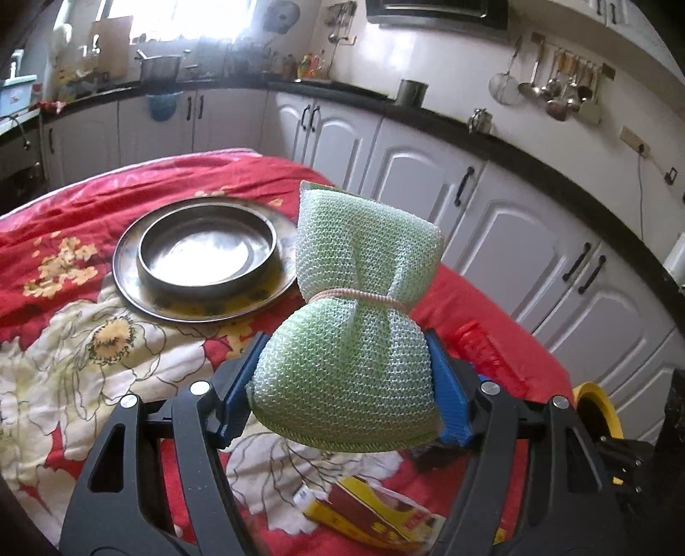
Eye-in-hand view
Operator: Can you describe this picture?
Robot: A gripper with black arms holds a pale green mesh item tied in the middle over a table with a red floral cloth and round metal dishes, with white cabinets and hanging utensils in the kitchen behind.
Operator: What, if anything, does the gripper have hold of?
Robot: It is holding a pale green mesh sponge with a band around its middle.
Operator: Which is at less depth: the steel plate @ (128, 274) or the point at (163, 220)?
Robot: The steel plate @ (128, 274) sits closer.
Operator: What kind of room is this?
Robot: A kitchen
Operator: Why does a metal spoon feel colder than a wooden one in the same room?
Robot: Metal conducts heat away from your hand faster than wood does.
